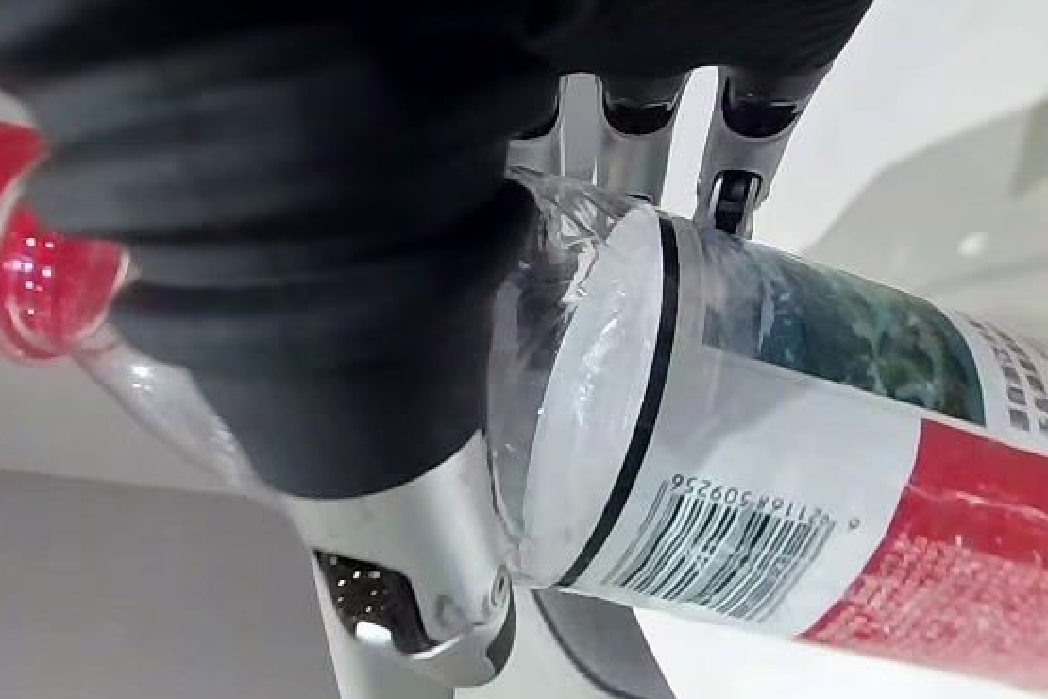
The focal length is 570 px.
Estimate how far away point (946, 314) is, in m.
0.102
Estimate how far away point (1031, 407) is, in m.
0.093
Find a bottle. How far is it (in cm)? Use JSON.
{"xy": [746, 435], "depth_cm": 9.0}
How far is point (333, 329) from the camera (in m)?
0.047
